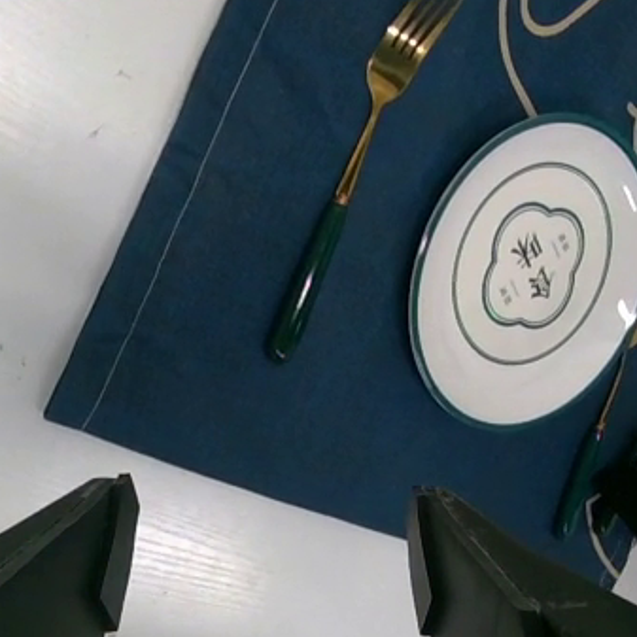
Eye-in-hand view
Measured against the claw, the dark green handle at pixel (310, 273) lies right.
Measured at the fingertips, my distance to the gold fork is 29.1 cm.
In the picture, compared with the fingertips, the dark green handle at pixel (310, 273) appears higher.
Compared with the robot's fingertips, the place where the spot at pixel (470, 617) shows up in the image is lower.
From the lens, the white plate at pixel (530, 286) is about 43.4 cm away.
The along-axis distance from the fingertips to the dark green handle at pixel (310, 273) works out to 20.3 cm.
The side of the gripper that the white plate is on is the right.
